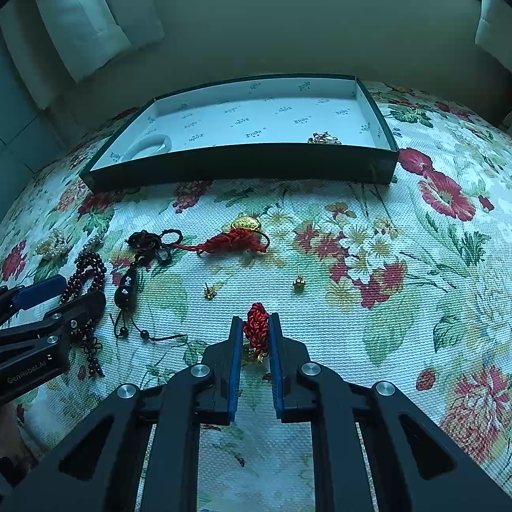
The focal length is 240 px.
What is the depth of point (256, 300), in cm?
14.5
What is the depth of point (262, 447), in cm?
10.0
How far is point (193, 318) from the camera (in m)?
0.145
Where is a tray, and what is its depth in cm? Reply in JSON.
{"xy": [251, 127], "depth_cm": 25.2}
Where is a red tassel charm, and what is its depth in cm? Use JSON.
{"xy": [256, 327], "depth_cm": 11.6}
